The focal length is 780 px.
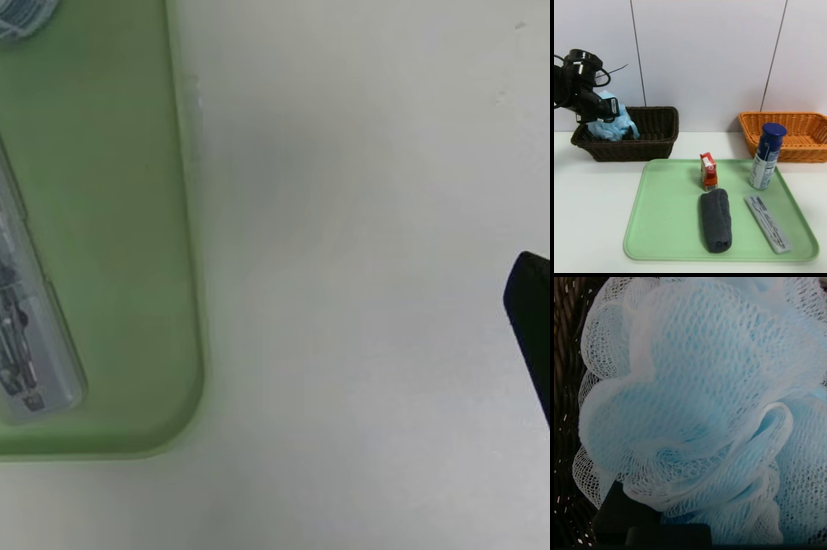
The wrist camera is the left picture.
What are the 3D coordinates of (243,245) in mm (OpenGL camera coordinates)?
(-13, 11, -293)

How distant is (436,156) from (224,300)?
0.09 meters

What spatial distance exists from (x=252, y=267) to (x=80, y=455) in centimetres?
10.1

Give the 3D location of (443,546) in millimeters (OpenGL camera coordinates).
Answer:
(60, -99, -292)

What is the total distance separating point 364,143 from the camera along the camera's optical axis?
286 millimetres

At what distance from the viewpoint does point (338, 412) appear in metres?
0.29

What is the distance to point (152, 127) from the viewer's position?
292 millimetres

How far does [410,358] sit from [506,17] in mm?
119

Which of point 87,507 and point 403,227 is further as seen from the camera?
point 87,507

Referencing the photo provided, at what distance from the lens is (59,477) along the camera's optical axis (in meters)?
0.31

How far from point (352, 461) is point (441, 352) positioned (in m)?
0.05

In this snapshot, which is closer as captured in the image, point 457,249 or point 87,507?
point 457,249

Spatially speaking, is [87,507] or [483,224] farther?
[87,507]

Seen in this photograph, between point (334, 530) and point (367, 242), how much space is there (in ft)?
0.35

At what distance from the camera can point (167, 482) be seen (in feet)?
0.99

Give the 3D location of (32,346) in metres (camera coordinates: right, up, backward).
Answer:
(-0.093, -0.028, -0.291)

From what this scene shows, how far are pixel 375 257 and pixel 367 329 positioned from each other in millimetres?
26

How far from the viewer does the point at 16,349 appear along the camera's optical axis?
0.29 meters

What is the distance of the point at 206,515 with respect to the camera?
0.30 m

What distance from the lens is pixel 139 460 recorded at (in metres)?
0.30

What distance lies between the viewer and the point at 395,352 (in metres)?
0.29
